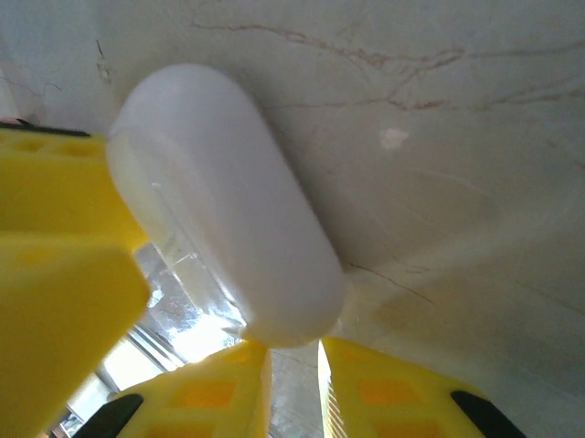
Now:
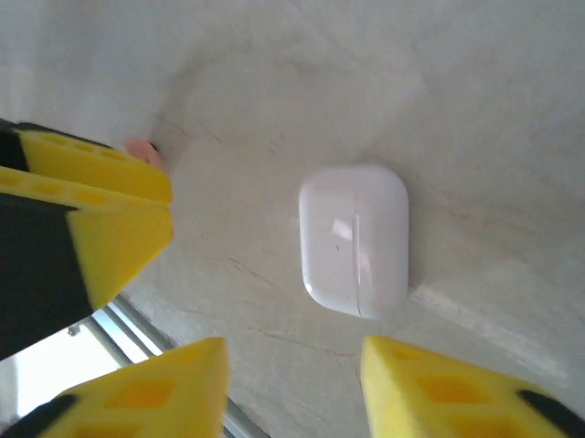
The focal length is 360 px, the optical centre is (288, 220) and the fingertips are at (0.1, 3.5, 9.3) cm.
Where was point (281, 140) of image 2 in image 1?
[105, 59]
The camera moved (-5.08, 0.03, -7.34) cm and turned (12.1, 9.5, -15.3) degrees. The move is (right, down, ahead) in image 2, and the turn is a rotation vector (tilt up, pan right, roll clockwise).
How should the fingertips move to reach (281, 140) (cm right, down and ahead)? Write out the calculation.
Match in image 1: (105, 59)
Lens distortion: small
With the camera's turn undone = (105, 59) rotated by (-12.1, -9.5, 15.3) degrees = (84, 83)
Parallax in x = 84 - 281 = -197 px
Pixels from centre = 84 - 288 = -204 px
Depth = (focal length * move right - pixels from centre * move ahead) / parallax = (360 * (-5.08) - (-204) * (-7.34)) / (-197) = (-1828.8 - 1497.36) / (-197) = -3326.16 / (-197) = 16.9 cm
Right of the camera = (x - centre x) * depth / focal length = (281 - 288) * 16.9 / 360 = -0.3 cm
Down from the camera = (y - centre y) * depth / focal length = (140 - 220) * 16.9 / 360 = -3.8 cm
Offset = (right, down, depth) - fingertips = (-0.3, -3.8, 16.9) - (0.1, 3.5, 9.3) = (-0.4, -7.3, 7.6) cm
Between the fingers? no
